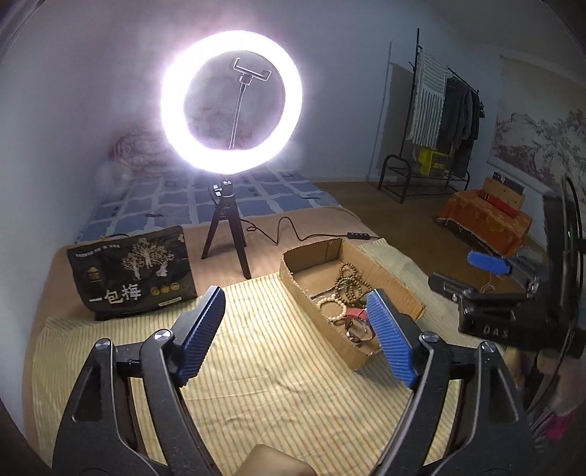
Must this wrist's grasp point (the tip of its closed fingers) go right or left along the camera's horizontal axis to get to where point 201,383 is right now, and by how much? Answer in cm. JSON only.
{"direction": "left", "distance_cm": 13.3}

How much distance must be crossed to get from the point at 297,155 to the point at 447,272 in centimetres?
144.9

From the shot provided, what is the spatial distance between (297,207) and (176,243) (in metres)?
0.522

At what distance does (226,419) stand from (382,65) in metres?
2.484

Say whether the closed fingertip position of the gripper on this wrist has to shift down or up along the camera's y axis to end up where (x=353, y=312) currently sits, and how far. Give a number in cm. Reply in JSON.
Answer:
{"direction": "down", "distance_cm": 9.5}

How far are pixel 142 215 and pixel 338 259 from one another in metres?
0.652

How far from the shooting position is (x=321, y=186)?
1.979 m

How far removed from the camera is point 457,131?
1645mm

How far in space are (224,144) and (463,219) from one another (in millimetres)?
1724

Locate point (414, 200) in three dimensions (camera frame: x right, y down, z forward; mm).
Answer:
(1178, -295, 1961)

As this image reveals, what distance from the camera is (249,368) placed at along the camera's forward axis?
0.288m

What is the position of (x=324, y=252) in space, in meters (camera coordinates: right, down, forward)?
(0.069, 0.047, 0.506)

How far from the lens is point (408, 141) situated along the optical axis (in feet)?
5.615

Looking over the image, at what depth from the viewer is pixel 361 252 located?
0.470 metres

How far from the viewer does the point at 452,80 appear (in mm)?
1492

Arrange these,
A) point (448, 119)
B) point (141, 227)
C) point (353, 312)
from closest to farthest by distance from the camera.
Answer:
point (353, 312), point (141, 227), point (448, 119)

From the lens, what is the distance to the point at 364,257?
466 millimetres

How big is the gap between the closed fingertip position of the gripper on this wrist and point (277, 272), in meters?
0.357

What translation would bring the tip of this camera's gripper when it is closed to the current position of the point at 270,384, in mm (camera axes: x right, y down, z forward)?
(-33, 186, 140)

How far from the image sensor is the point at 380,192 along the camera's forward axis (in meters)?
2.037

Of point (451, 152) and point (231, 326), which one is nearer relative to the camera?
point (231, 326)

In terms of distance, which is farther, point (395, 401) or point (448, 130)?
point (448, 130)

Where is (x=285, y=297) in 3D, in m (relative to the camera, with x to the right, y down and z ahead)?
(-0.015, 0.128, 0.423)

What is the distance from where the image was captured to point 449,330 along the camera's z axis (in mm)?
360

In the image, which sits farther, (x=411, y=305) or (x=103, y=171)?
(x=103, y=171)

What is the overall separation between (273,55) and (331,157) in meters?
1.754

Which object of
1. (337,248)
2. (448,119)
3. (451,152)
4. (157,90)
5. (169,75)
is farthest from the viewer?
(451,152)
